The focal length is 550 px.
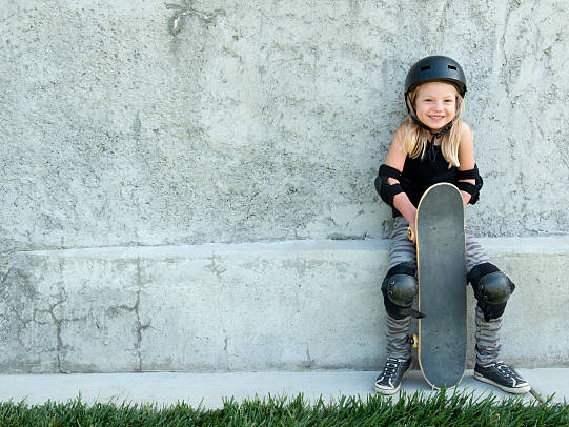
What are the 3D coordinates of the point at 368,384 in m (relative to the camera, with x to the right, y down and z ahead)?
(0.38, 0.77, 2.46)

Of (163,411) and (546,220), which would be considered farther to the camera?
(546,220)

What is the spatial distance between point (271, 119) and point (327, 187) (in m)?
0.43

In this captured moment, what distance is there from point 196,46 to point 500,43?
1.47 m

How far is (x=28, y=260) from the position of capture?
2649 mm

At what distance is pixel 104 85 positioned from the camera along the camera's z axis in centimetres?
265

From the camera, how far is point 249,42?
265cm

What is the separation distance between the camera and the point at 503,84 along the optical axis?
2.67 meters

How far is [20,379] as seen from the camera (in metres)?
2.59

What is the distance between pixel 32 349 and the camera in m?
2.66

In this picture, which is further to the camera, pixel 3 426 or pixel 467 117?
pixel 467 117

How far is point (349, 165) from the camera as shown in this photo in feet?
8.91

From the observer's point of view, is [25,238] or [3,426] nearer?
[3,426]

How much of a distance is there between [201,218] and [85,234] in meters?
0.57

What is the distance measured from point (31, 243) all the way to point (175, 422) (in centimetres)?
123

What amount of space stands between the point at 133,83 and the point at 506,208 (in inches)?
76.3

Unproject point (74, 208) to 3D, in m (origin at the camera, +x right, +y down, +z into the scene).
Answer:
(-1.04, -0.02, 2.70)

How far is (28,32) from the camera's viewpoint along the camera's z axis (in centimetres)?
263

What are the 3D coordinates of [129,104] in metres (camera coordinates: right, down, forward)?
(-0.75, -0.53, 2.67)

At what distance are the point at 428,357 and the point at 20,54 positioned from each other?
2.36m

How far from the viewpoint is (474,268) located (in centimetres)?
237
